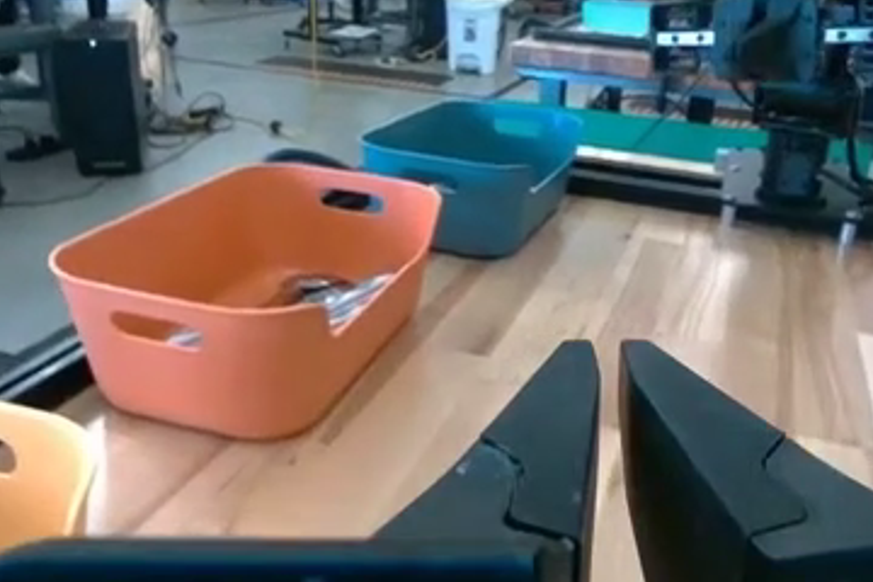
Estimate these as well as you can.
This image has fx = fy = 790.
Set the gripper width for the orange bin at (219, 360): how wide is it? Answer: About 20.4 cm
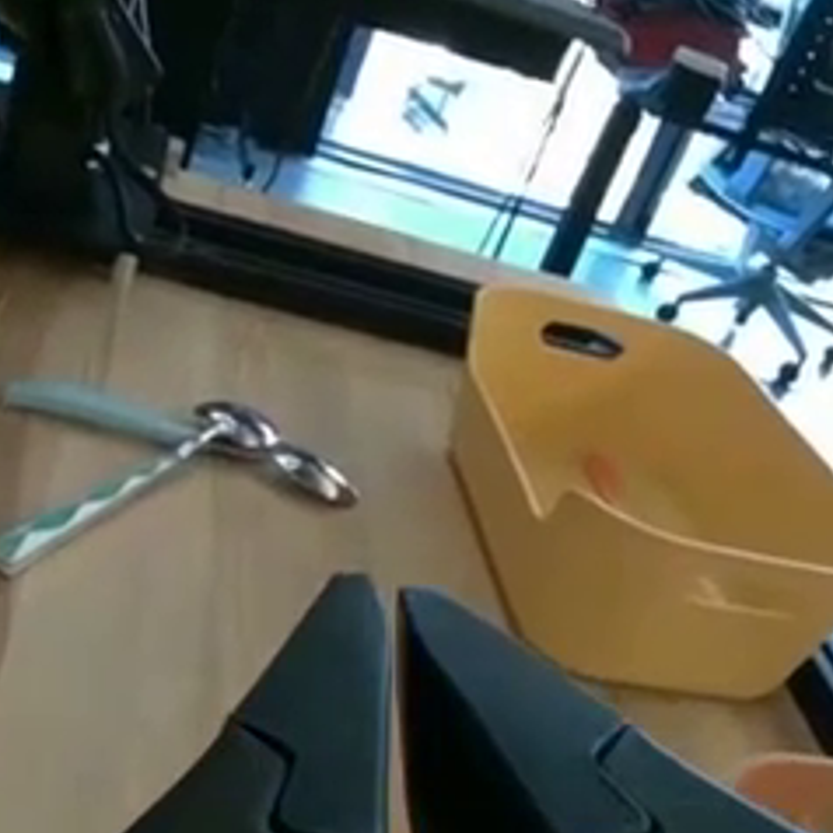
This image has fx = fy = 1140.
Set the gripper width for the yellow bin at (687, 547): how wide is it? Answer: About 20.9 cm
